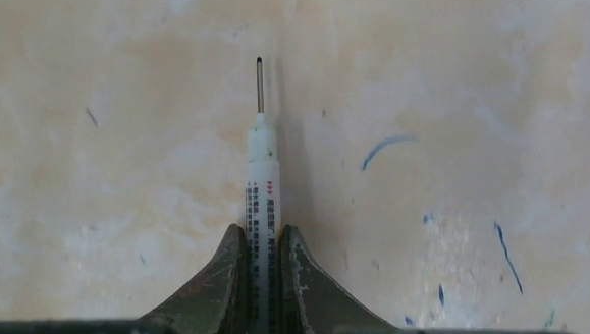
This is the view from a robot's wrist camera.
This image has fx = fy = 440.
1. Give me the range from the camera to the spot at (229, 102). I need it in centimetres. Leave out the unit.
15.3
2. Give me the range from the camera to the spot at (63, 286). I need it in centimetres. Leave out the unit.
15.7
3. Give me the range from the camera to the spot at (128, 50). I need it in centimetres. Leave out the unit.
15.6
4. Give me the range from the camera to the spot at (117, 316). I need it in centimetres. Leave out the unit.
15.5
